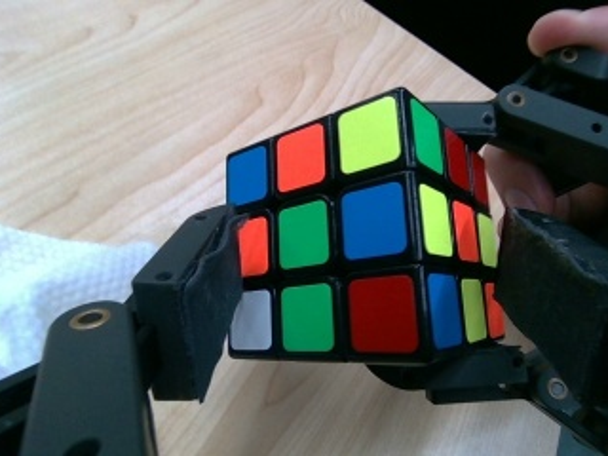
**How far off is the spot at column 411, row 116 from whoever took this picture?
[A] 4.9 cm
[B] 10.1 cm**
[B]

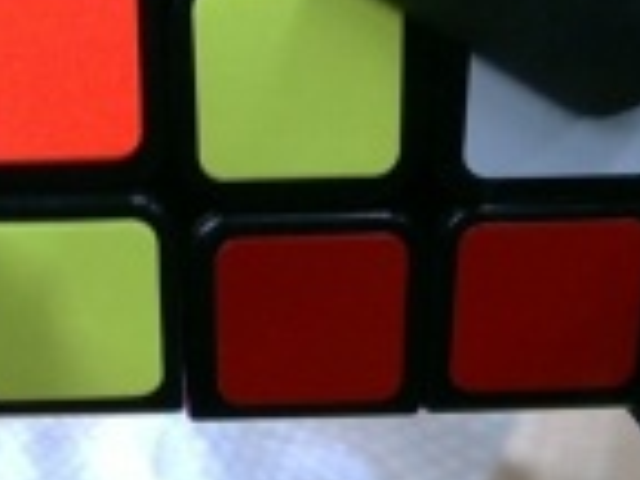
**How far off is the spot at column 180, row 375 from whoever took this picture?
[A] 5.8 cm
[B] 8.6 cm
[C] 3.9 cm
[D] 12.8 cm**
[B]

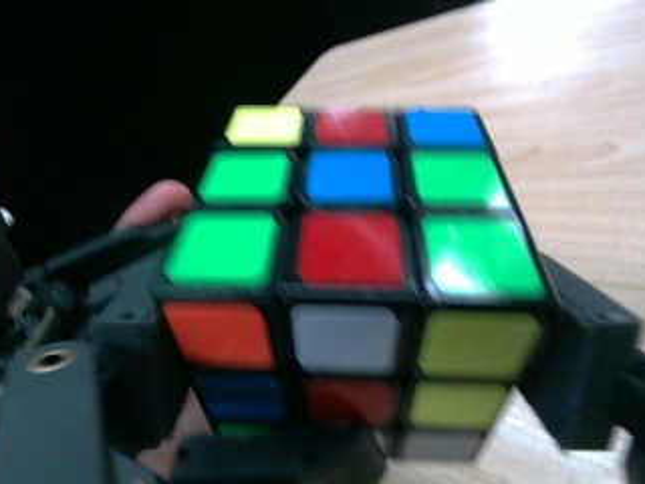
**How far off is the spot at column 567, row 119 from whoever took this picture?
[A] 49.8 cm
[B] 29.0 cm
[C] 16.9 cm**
[B]

